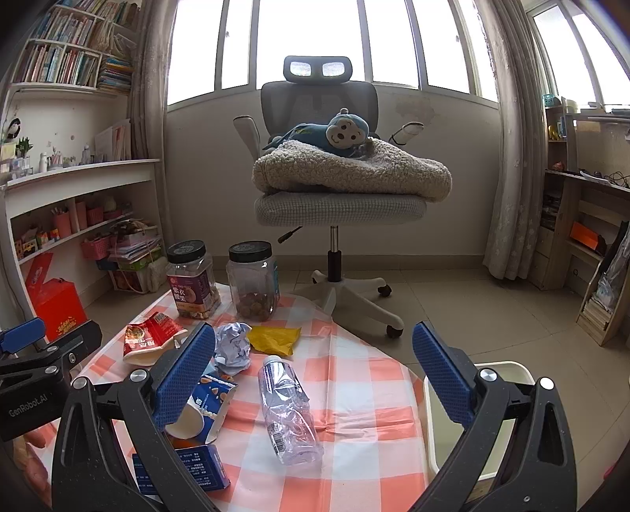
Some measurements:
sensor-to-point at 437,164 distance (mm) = 600
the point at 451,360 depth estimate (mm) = 76
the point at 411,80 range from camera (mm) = 1052
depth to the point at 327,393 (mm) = 326
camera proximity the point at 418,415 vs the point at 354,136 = point at 418,415
